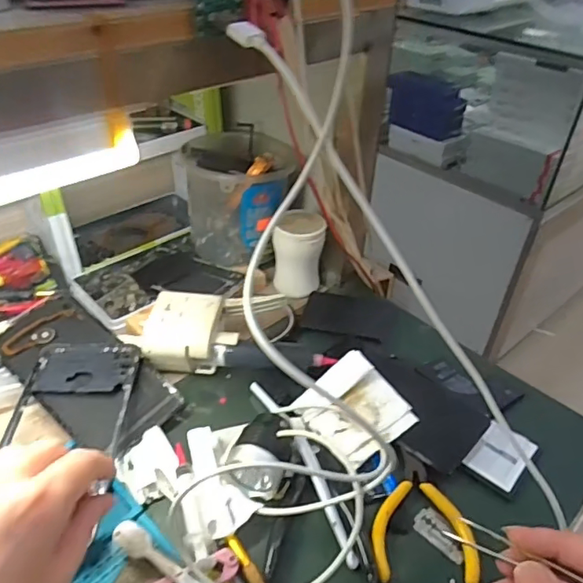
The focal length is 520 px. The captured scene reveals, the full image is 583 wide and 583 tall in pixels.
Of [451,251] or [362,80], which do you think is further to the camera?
[451,251]

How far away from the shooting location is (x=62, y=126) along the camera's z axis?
28.8 centimetres

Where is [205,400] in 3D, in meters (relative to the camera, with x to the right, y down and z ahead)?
(-0.078, 0.098, 0.469)

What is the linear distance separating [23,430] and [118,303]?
16.0 cm

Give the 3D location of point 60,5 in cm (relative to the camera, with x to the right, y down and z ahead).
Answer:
(-13.0, -16.1, 29.3)

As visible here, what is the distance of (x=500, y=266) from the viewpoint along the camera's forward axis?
1.121 metres

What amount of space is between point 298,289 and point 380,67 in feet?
0.766

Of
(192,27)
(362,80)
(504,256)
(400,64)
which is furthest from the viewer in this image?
(400,64)

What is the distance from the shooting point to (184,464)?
38.7 cm

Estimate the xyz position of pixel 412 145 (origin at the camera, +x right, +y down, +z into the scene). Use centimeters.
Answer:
(27.6, -33.2, 118.4)

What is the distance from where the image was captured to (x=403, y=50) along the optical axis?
179.4 centimetres

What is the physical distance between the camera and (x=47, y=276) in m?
0.559

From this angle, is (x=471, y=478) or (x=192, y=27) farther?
(x=471, y=478)

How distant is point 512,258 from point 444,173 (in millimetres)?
239

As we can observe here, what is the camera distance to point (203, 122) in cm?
59.8

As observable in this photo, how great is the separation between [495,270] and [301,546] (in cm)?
91.9

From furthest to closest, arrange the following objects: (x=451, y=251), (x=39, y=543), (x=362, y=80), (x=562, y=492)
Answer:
(x=451, y=251) → (x=362, y=80) → (x=562, y=492) → (x=39, y=543)

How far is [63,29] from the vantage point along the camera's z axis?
0.268 meters

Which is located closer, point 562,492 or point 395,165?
point 562,492

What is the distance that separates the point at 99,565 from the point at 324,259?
0.355 meters

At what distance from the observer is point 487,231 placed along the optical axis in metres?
1.124

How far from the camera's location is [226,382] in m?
0.474

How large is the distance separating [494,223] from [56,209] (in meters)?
0.888
